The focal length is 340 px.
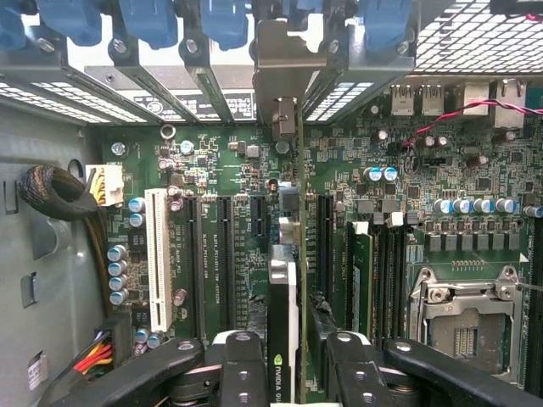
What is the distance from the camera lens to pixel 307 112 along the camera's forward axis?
16.7 cm

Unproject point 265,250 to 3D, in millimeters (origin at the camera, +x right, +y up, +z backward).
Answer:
(-4, -27, -212)

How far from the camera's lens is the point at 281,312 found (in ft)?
0.385

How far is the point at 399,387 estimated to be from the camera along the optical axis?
9.2 cm

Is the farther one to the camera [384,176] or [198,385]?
[384,176]

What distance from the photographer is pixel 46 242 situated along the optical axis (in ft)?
0.525

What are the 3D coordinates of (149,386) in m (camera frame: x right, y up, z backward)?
(-0.030, -0.044, -0.081)

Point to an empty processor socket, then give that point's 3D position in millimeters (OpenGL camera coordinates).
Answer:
[462, 319], at (126, -74, -217)

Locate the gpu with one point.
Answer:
(284, 288)

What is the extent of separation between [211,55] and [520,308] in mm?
247

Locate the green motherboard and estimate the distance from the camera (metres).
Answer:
[221, 161], 0.206 metres

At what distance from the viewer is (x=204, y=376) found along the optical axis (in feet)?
0.294

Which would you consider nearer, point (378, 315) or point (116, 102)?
point (116, 102)

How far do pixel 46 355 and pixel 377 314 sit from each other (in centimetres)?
18.6

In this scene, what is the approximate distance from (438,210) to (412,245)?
27mm

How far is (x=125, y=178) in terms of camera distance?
0.204m

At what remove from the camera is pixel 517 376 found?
0.223 metres

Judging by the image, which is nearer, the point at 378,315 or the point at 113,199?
the point at 113,199

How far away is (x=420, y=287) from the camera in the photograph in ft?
0.704

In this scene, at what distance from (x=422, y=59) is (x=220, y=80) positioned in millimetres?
97
